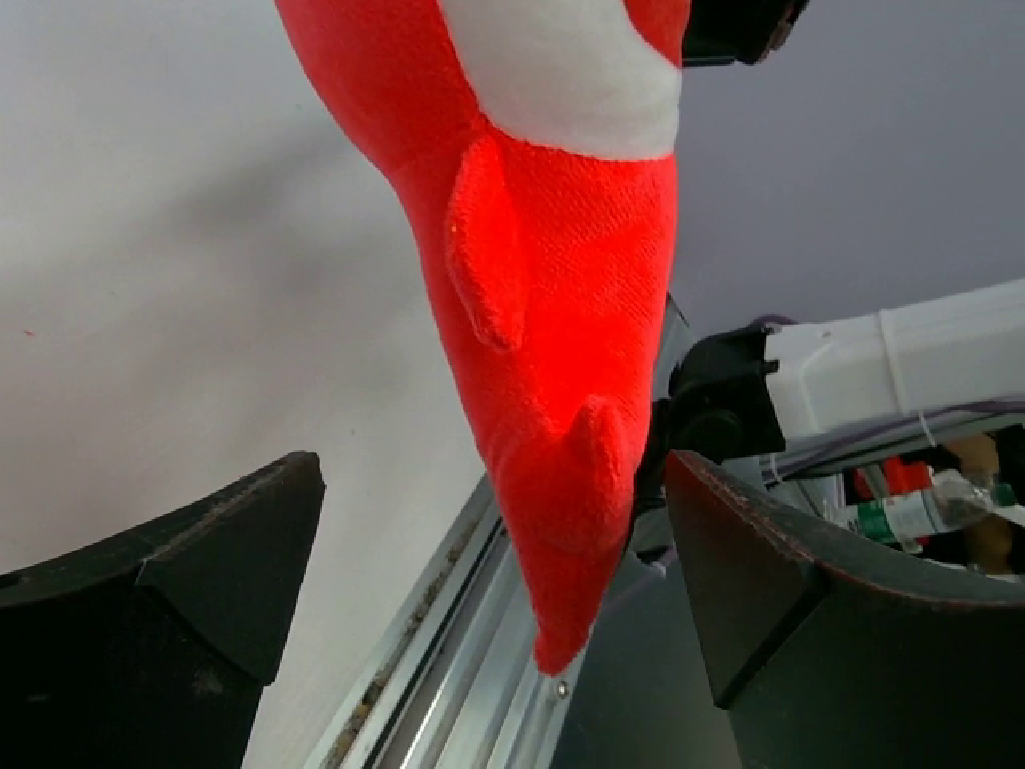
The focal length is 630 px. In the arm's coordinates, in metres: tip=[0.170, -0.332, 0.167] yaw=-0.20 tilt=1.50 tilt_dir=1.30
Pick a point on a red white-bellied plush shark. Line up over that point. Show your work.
Red white-bellied plush shark: pixel (514, 119)
Where the gripper would land: (492, 461)
Gap right in the image ≈ -0.044 m, ignoring height (the point only appears right of the landing spot because of the viewpoint)
Gap up in the image ≈ 0.037 m
Image right, in the arm's axes = (cos(yaw), sin(yaw)) = (cos(-0.20), sin(-0.20)) = (0.980, -0.199)
Image up, in the arm's axes = (-sin(yaw), cos(yaw)) = (0.199, 0.980)
Move = gap right × image right + gap up × image up = -0.044 × (0.980, -0.199) + 0.037 × (0.199, 0.980) = (-0.036, 0.045) m
New position = tip + move = (0.170, -0.332) + (-0.036, 0.045) = (0.134, -0.287) m
Distance to move = √((-0.036)² + 0.045²) = 0.058 m
Lined up before the move (within 0.02 m)? 0.058 ≥ 0.02, so no
